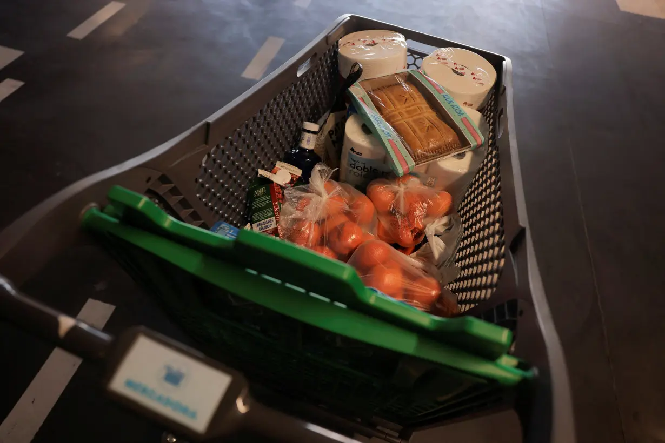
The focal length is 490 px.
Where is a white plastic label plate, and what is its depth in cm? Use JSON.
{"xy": [170, 383], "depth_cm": 47.7}
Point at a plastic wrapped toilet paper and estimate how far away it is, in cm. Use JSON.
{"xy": [456, 166], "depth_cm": 98.2}
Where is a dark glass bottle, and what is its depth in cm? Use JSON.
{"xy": [304, 151], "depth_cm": 111.5}
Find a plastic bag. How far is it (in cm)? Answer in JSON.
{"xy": [327, 216], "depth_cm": 99.5}
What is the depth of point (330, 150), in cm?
115.8
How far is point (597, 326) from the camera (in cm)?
130.4
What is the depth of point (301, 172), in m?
1.10
